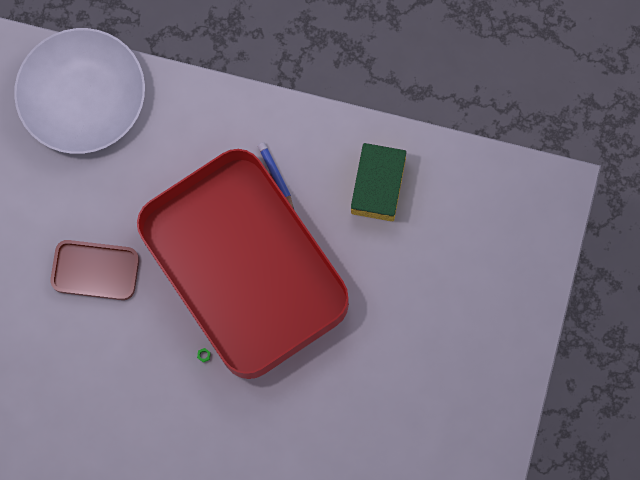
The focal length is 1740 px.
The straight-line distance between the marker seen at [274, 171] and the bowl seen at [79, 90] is 0.29 metres.
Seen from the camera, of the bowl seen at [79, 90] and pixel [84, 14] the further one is pixel [84, 14].
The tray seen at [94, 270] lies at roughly 2.30 metres from the camera.
